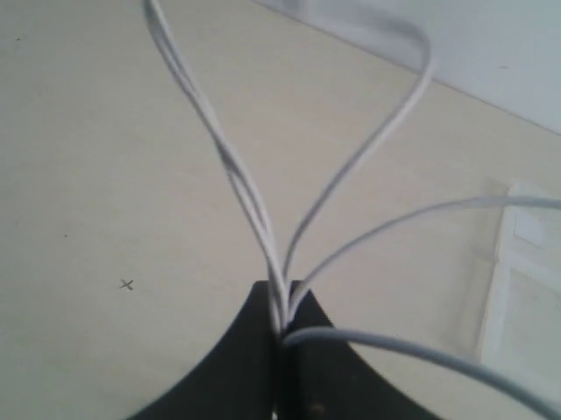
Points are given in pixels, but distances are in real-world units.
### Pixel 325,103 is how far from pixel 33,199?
27.3cm

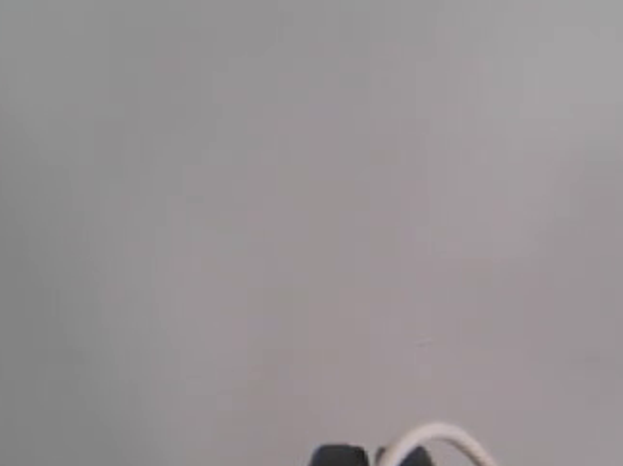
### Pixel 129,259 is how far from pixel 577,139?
36.6cm

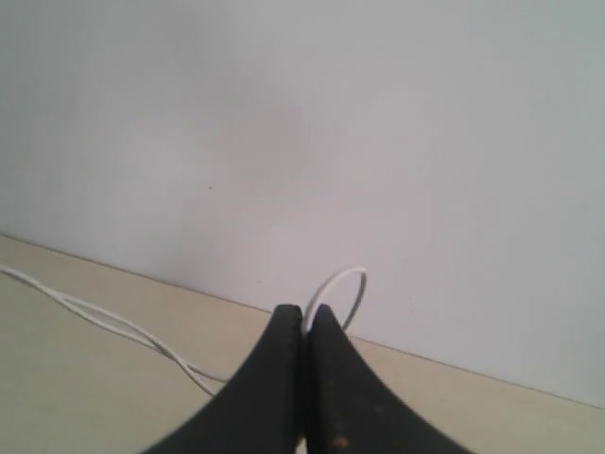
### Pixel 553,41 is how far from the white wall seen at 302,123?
25.3cm

